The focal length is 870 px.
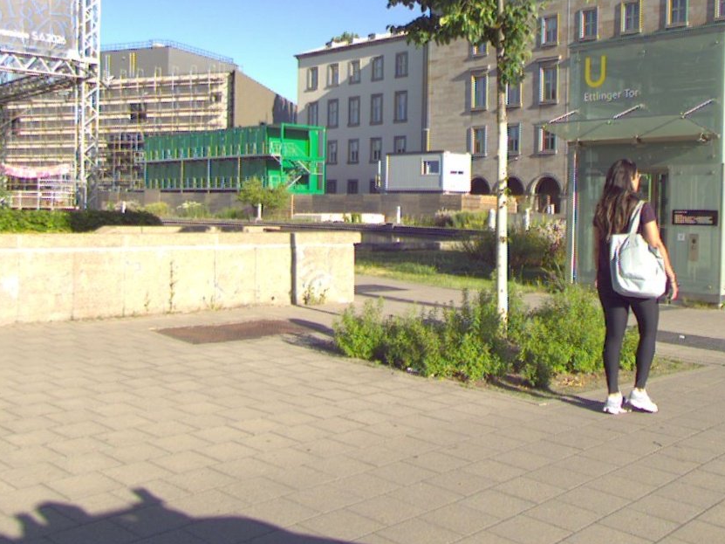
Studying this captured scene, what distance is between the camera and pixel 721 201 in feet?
43.9

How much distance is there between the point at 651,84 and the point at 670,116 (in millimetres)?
907

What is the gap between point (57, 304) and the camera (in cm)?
932

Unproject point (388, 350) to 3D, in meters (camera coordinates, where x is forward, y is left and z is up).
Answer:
(8.01, -0.24, -0.69)

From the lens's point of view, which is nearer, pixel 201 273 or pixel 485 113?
pixel 201 273

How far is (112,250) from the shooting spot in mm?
9707

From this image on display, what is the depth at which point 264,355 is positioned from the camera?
7644mm

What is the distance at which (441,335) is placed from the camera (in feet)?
24.3

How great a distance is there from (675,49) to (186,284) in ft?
28.4

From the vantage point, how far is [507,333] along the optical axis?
830 centimetres

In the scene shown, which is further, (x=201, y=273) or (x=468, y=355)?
(x=201, y=273)

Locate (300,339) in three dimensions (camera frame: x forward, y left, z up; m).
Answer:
(8.68, 0.62, -0.64)

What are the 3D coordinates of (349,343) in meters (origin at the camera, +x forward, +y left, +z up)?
(7.95, 0.13, -0.62)

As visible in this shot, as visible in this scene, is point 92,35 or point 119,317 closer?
point 119,317

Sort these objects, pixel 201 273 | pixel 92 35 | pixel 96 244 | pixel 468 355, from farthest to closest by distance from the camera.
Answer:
1. pixel 92 35
2. pixel 201 273
3. pixel 96 244
4. pixel 468 355

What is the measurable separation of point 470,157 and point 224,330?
186 ft

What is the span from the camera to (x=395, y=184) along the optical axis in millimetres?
66021

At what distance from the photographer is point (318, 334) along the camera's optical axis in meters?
9.03

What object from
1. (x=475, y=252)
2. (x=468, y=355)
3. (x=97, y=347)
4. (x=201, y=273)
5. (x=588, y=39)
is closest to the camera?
(x=468, y=355)

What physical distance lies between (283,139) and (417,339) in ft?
222

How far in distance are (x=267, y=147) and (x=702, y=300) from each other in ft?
212

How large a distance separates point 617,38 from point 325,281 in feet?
21.9

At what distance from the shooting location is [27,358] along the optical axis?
282 inches
